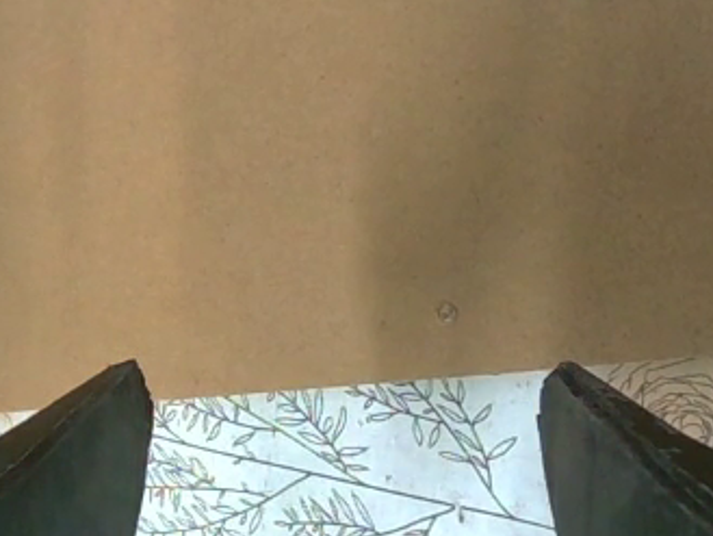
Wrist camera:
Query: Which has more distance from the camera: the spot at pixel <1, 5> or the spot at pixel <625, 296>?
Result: the spot at pixel <1, 5>
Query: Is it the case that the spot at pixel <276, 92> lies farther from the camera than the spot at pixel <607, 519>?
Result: yes
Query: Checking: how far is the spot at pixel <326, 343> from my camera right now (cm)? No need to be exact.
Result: 22 centimetres
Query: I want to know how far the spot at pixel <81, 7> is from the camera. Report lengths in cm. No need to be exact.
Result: 25 centimetres
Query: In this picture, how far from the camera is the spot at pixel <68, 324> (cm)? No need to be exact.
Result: 27 centimetres
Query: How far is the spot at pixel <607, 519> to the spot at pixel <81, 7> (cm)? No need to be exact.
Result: 20 centimetres
